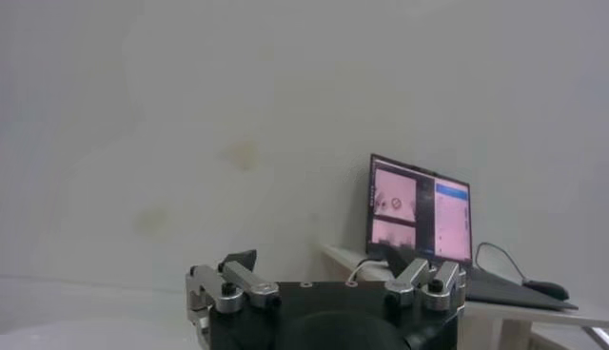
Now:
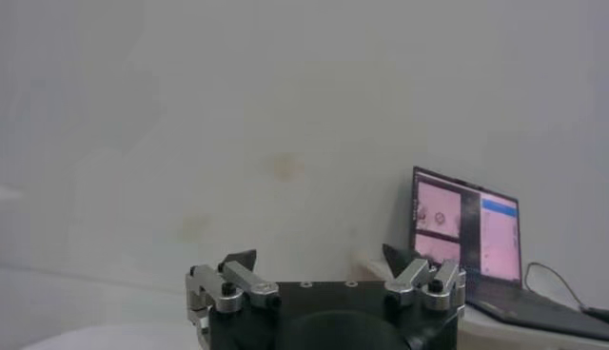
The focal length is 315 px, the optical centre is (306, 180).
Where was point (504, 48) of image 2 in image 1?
[455, 38]
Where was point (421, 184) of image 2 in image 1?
[378, 171]
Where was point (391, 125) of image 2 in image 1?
[348, 113]
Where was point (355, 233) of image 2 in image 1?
[315, 221]
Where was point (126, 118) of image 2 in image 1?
[66, 107]
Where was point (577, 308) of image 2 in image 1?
[519, 282]
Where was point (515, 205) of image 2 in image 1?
[466, 189]
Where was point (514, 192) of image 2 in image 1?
[465, 177]
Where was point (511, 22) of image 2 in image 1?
[460, 14]
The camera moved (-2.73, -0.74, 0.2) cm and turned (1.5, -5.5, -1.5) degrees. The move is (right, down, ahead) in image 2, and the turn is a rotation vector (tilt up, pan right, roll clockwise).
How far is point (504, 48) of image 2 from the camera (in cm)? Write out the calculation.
Same point in image 1: (455, 38)
Lens distortion: small
Without the rotation = (455, 38) rotated by (-1.5, 5.5, 1.5) degrees = (496, 45)
Shift in x = 496 - 504 = -8 px, too small to triangulate
Estimated depth ≈ 89.2 cm
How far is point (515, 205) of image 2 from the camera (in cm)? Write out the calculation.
Same point in image 1: (466, 189)
Lens distortion: small
Without the rotation = (466, 189) rotated by (-1.5, 5.5, 1.5) degrees = (506, 203)
Shift in x = 506 - 515 = -9 px, too small to triangulate
Estimated depth ≈ 87.0 cm
